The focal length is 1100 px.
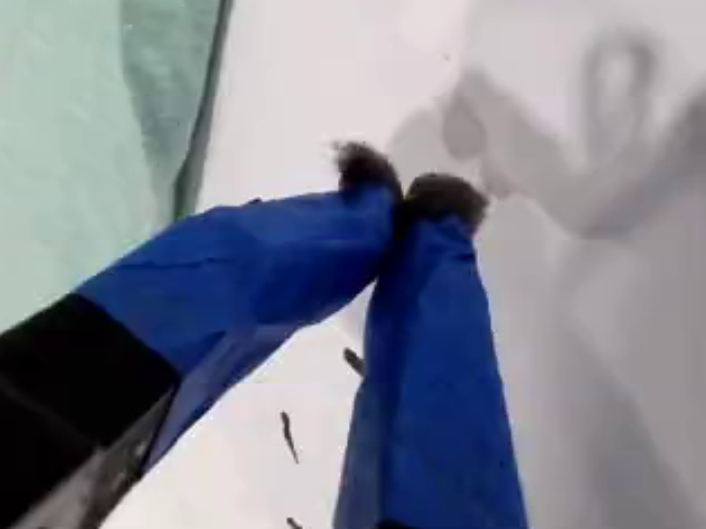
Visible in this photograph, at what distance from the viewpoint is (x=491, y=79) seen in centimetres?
17.4

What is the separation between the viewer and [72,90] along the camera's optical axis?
0.241m

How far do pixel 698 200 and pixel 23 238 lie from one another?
0.176 m

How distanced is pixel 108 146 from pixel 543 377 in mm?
109

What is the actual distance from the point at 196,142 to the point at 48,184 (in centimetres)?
5.0

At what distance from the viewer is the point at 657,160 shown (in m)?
0.161

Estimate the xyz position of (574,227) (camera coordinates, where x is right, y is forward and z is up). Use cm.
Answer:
(3.5, 17.3, 0.6)

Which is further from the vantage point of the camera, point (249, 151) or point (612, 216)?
point (249, 151)

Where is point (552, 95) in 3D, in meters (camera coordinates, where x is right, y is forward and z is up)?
(0.030, 0.168, 0.026)

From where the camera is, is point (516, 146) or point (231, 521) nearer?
point (516, 146)

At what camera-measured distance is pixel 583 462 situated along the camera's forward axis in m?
0.189

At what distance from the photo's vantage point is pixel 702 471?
0.572 ft

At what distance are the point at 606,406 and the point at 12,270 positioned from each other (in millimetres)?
166

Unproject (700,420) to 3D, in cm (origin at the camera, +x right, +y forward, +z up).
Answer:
(5.5, 17.1, -2.5)

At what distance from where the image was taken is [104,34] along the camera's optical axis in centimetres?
22.9

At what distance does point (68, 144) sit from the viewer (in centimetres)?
24.9

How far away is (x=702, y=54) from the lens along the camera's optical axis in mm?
151

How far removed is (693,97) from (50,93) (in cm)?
14.8

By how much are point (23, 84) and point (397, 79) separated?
106mm

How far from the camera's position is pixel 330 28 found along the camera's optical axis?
0.630 ft
